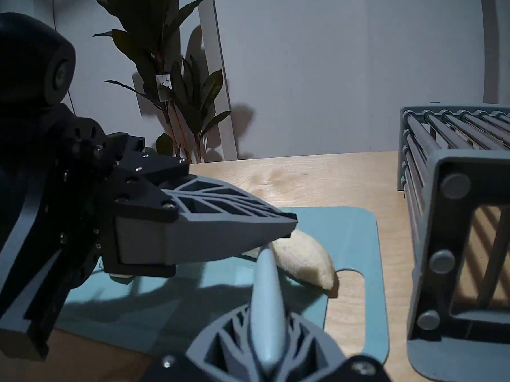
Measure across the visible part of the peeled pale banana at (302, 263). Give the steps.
Actual size: about 2.7 cm
Edge pixels: (293, 277), (318, 242)
Size in pixels = sqrt((318 - 293)^2 + (277 - 242)^2) = 43 px
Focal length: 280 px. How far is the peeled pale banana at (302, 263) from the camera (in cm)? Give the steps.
Depth = focal length * actual size / size in pixels = 280 * 2.7 / 43 = 17.6 cm
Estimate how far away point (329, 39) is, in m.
1.289
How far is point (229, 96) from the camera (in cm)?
157.9
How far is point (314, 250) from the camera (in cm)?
16.7
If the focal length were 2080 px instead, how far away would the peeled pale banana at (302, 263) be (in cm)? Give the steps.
Depth = focal length * actual size / size in pixels = 2080 * 2.7 / 43 = 130.6 cm
